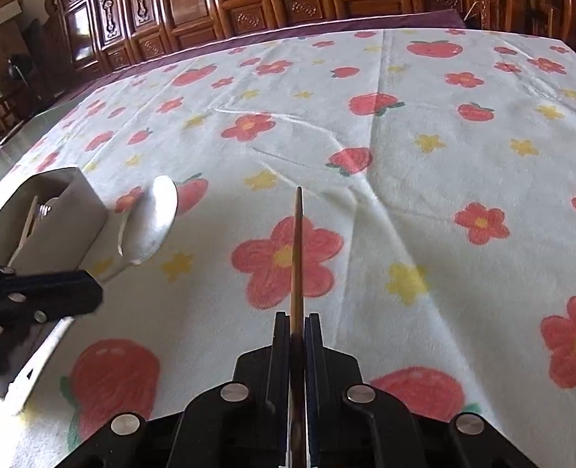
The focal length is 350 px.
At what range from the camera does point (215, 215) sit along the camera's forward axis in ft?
0.84

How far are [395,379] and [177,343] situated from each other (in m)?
0.12

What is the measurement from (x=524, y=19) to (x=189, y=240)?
0.68 metres

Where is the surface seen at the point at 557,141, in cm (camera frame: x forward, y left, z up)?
(22.4, -22.8, 8.0)

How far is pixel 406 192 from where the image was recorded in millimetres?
224

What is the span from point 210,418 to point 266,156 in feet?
0.82

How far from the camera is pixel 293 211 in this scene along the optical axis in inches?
9.36

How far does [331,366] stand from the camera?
0.09m

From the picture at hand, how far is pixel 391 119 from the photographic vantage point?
0.29 metres

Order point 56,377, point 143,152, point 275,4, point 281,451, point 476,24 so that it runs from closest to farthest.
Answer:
point 281,451, point 56,377, point 143,152, point 476,24, point 275,4

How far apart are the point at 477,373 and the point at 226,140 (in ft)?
0.96

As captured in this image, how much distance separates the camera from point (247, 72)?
1.534ft

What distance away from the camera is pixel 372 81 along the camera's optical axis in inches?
14.00

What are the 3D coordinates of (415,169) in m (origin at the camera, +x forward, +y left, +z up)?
(0.238, -0.092, 0.047)

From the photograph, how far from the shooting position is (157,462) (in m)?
0.06

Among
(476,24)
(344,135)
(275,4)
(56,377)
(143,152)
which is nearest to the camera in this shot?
(56,377)

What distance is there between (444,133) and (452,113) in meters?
0.04

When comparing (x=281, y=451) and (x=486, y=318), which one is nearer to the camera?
(x=281, y=451)

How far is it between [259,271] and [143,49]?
1536 millimetres

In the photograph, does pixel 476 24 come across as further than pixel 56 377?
Yes

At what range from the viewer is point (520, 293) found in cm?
15.3

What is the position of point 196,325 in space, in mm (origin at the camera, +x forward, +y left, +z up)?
(192, 53, -53)

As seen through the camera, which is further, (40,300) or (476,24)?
(476,24)
